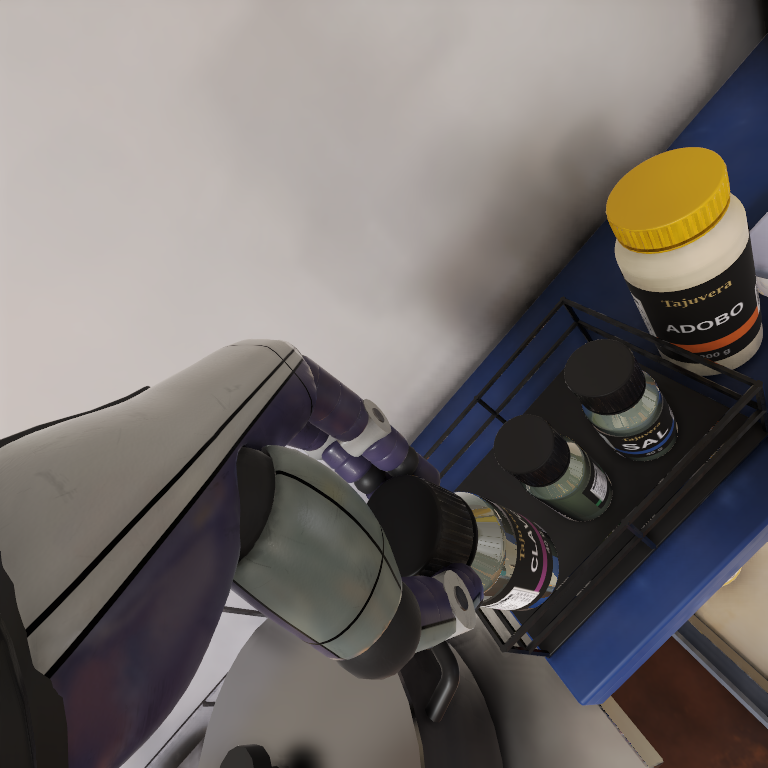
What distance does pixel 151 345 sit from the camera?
0.981ft

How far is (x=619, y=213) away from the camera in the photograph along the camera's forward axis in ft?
0.737

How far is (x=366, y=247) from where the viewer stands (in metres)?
0.334

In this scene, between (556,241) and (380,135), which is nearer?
(380,135)

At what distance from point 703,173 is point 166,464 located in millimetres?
255

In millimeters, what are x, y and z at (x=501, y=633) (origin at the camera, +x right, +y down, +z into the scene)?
(100, 212, 369)

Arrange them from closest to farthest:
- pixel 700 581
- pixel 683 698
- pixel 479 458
pixel 700 581 → pixel 479 458 → pixel 683 698

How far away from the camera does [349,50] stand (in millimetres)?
267

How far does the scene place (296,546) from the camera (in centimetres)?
7.9

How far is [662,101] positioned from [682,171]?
258 millimetres

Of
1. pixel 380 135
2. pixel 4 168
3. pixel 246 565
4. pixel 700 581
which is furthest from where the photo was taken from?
pixel 380 135

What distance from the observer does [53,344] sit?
27.3 centimetres

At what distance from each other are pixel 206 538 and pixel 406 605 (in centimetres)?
5.5

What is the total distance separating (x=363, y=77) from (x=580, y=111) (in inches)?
7.72

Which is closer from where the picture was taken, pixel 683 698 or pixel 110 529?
pixel 110 529

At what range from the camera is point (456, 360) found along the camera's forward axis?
434mm

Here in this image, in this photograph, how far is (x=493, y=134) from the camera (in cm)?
33.6

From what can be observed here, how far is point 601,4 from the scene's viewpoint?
12.76 inches

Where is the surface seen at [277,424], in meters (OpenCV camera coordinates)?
(-0.024, 0.009, 0.099)

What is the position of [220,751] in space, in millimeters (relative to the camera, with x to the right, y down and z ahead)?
(-131, 294, 348)

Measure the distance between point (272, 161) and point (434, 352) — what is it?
214 millimetres

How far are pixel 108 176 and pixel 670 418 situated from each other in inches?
14.33
